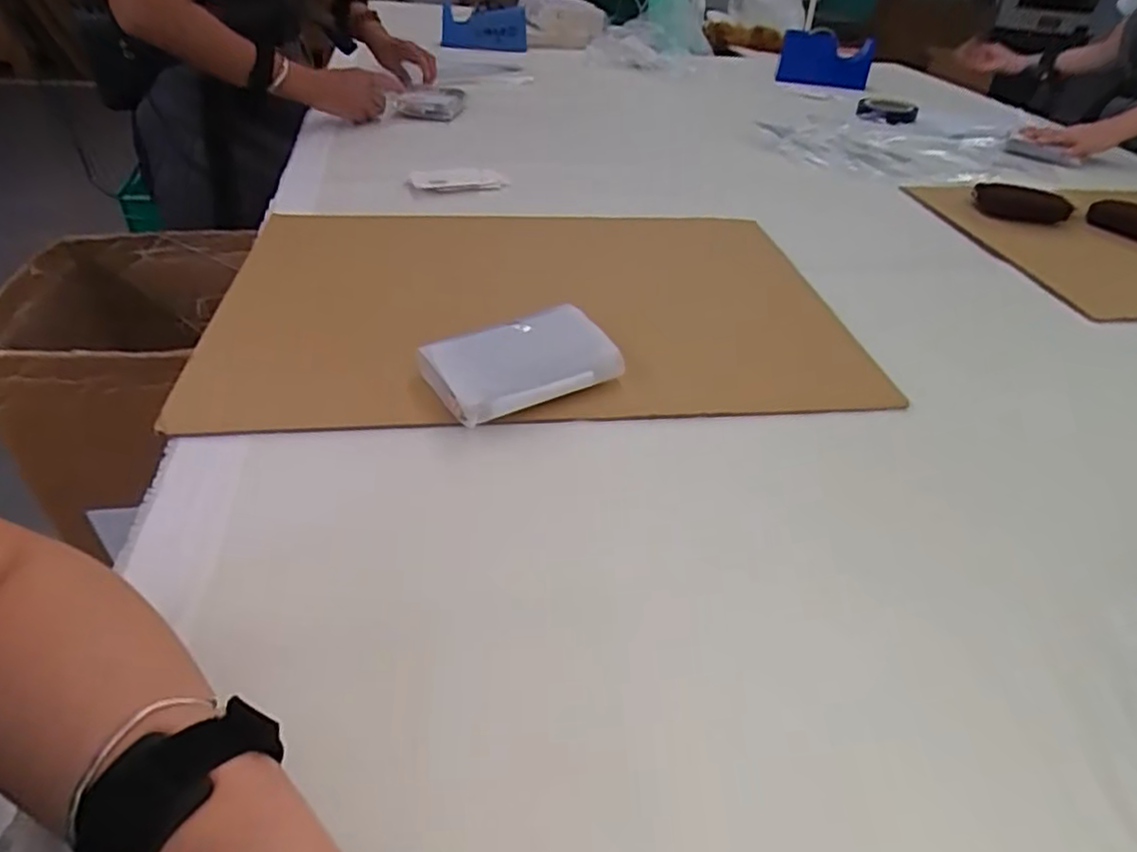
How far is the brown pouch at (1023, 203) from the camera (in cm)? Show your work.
Endpoints: (972, 195), (1074, 210)
True span ~ 14.3 cm
Apparent span = sqrt((1074 - 972)**2 + (210 - 195)**2) = 103 px
Focal length ~ 660 px
Distance from the camera = focal length * true span / apparent span = 660 * 14.3 / 103 = 91.6 cm
